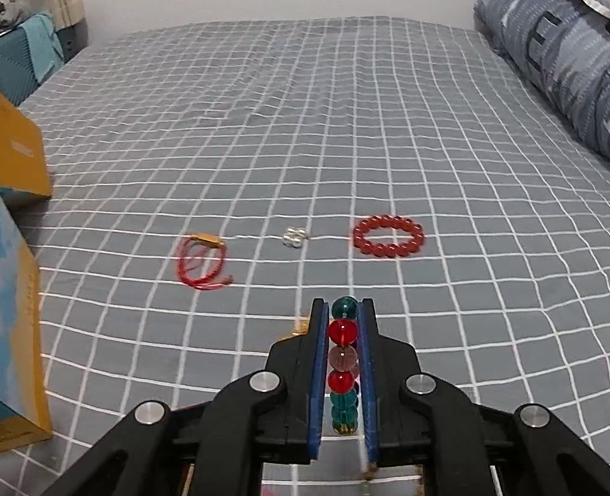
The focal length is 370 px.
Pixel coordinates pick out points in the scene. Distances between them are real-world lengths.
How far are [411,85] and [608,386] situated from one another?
2.393ft

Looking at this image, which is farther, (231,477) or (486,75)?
(486,75)

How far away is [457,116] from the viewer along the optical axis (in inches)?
25.75

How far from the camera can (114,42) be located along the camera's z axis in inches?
40.90

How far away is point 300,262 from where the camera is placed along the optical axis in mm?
387

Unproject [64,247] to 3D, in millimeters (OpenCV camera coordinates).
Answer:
(-316, 5, 409)

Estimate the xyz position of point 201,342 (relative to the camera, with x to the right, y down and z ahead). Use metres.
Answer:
(-0.094, 0.085, 0.318)

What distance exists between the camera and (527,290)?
33.5cm

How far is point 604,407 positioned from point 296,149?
1.759ft

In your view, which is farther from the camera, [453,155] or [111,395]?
[453,155]

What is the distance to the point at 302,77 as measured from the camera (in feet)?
2.631

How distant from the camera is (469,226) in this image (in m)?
0.415

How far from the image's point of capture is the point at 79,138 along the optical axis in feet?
2.151

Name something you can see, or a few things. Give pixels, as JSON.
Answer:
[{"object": "multicoloured bead bracelet", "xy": [342, 363]}]

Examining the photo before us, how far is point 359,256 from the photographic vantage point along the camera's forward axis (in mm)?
390

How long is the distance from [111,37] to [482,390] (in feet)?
4.982

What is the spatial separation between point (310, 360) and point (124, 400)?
0.894ft

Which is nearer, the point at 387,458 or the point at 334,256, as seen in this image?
the point at 387,458
